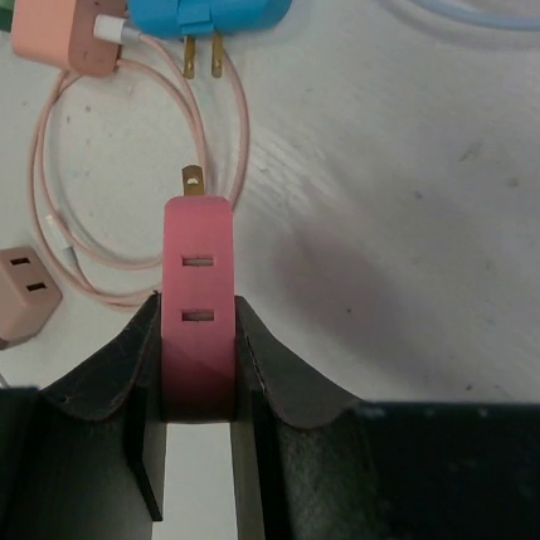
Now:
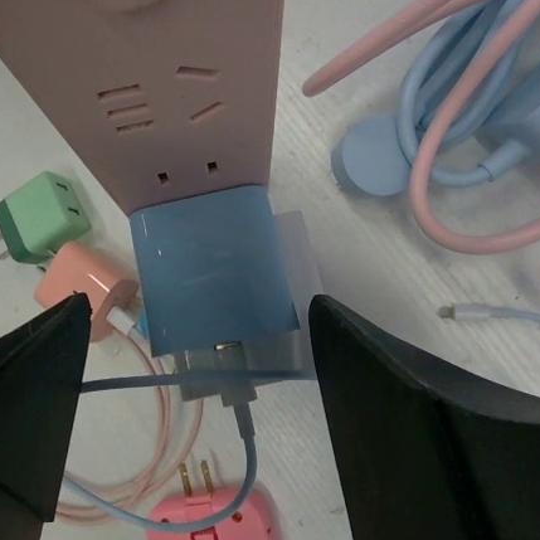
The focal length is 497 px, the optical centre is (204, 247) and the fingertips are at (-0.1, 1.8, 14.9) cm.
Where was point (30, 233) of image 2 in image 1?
out of view
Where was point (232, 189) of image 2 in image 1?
out of view
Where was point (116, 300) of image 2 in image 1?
[98, 5]
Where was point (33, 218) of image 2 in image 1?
out of view
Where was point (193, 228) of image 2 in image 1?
out of view
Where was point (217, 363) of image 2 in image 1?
out of view
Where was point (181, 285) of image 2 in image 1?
out of view
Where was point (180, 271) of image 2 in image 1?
out of view
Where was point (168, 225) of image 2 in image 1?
out of view
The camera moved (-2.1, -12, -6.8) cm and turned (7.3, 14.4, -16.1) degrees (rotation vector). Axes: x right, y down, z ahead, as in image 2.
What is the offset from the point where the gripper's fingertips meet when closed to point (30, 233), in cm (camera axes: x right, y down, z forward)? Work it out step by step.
Match in image 1: out of view, so can't triangulate
Depth by eye ≈ 28.8 cm
Right of the camera = (x - centre x) · depth / focal length = (30 - 204) · 28.8 / 497 = -10.1 cm
Down from the camera = (y - centre y) · depth / focal length = (233 - 247) · 28.8 / 497 = -0.8 cm
From the fingertips = (right, down, depth) - fingertips = (-10.1, -0.8, 28.8) - (-0.1, 1.8, 14.9) = (-10.0, -2.6, 13.9) cm
Between the fingers? no
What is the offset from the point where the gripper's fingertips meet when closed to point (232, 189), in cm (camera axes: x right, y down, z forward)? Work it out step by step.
Match in image 1: out of view, so can't triangulate
Depth by eye ≈ 13.8 cm
Right of the camera = (x - centre x) · depth / focal length = (232 - 204) · 13.8 / 497 = 0.8 cm
Down from the camera = (y - centre y) · depth / focal length = (189 - 247) · 13.8 / 497 = -1.6 cm
From the fingertips = (right, down, depth) - fingertips = (0.8, -1.6, 13.8) - (-0.1, 1.8, 14.9) = (0.9, -3.4, -1.1) cm
Between the fingers? no
